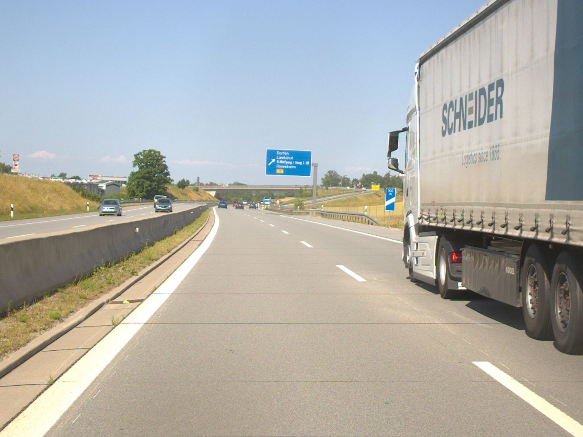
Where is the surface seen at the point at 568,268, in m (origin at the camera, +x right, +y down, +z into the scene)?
(2.79, 0.50, 12.62)

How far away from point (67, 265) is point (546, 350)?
32.5 feet

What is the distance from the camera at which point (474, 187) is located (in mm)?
17421

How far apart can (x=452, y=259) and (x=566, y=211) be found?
23.3 feet

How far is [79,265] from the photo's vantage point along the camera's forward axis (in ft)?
71.0

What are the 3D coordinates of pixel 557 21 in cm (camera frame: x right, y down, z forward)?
(274, -202, 1290)

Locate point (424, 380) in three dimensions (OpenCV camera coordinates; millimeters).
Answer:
(1132, 1367, 10660)

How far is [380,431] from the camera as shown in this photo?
8.34m

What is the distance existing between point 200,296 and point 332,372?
28.6 ft

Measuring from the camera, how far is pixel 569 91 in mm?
12427

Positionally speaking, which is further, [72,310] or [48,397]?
[72,310]

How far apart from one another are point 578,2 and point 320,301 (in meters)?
7.95

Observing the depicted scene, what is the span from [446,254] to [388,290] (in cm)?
164

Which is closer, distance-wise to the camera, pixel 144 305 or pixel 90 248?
pixel 144 305

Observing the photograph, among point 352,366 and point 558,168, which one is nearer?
point 352,366

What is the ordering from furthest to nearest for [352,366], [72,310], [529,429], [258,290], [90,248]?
[90,248] → [258,290] → [72,310] → [352,366] → [529,429]

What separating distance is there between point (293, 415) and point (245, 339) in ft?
15.6

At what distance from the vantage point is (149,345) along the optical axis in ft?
42.9

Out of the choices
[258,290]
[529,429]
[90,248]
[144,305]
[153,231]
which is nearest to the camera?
[529,429]

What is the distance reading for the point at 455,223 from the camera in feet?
62.4

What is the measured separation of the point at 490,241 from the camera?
696 inches

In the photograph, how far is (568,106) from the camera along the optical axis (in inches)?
490

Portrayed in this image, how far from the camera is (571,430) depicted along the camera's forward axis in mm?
8415
